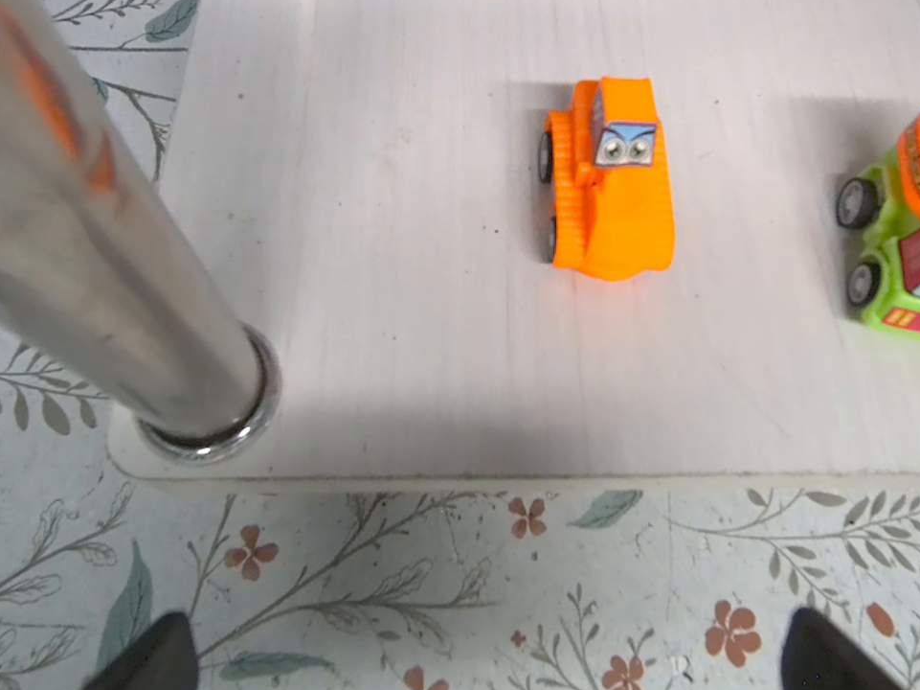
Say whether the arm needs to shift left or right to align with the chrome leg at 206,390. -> I'm going with left.
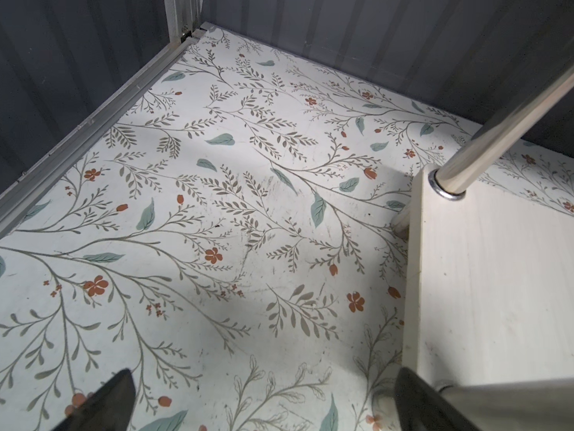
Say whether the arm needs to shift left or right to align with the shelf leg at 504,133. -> I'm going with right.
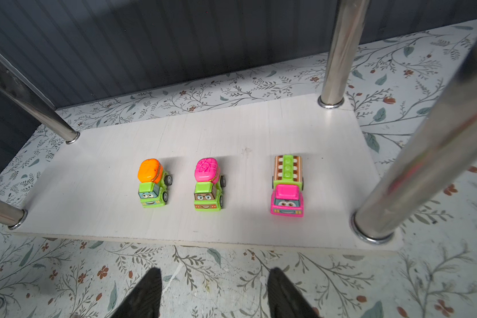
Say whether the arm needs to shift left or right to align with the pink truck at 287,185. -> I'm going with right.
